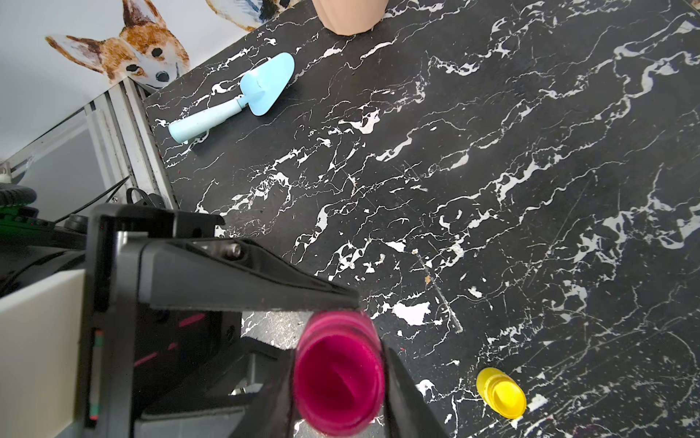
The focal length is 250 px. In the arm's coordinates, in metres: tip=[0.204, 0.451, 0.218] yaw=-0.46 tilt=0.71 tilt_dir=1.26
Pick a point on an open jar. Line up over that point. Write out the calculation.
Open jar: at (337, 379)
Going straight down, the gripper lands at: (341, 361)
Error right in the picture ≈ -0.001 m
Error up in the picture ≈ -0.003 m
Picture right, in the arm's axes = (cos(yaw), sin(yaw)) = (cos(-0.46), sin(-0.46)) = (0.896, -0.444)
Picture up, in the arm's axes = (-sin(yaw), cos(yaw)) = (0.444, 0.896)
Move = error right × picture right + error up × picture up = -0.001 × (0.896, -0.444) + (-0.003) × (0.444, 0.896) = (-0.002, -0.002) m
Goal = tip + move = (0.204, 0.451) + (-0.002, -0.002) = (0.202, 0.449) m
Length of the move = √((-0.002)² + (-0.002)²) = 0.003 m
Lined up already (within 0.02 m)? 0.003 < 0.02, so yes
